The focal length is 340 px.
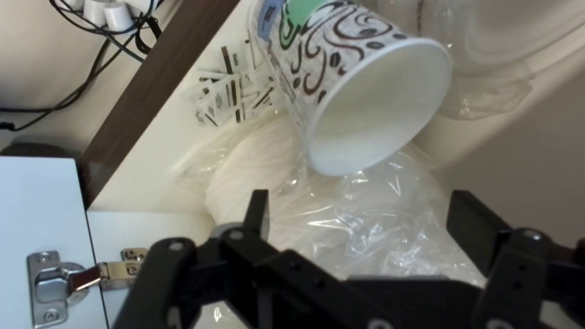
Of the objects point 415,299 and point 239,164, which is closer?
point 415,299

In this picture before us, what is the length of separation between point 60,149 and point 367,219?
3.530 feet

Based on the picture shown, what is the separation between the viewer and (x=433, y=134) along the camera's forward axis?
410mm

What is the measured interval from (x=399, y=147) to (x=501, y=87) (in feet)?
0.58

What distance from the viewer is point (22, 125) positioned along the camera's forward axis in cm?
90.4

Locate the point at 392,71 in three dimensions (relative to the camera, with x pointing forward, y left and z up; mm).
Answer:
(159, -46, 45)

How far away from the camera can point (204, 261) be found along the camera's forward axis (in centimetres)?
11.0

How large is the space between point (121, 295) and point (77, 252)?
49 mm

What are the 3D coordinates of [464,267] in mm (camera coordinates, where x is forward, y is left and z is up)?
(221, -111, -67)

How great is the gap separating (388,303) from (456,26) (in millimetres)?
200

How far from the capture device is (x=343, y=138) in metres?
0.18

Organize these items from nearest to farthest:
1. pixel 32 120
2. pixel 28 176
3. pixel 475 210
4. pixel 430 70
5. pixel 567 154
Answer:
pixel 475 210 < pixel 430 70 < pixel 28 176 < pixel 567 154 < pixel 32 120

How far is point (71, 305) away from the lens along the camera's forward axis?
0.24 meters

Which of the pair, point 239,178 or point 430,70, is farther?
point 239,178

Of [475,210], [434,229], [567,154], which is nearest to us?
[475,210]

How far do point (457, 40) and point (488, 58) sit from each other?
70 mm

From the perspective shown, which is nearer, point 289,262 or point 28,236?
point 289,262

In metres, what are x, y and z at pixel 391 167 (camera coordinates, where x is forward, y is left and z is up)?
(0.253, -0.073, -0.001)

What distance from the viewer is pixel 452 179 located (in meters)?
0.42

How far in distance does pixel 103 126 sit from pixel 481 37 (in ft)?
1.07

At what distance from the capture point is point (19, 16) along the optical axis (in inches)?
28.25

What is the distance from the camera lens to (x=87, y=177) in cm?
31.1

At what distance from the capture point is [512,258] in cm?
9.5
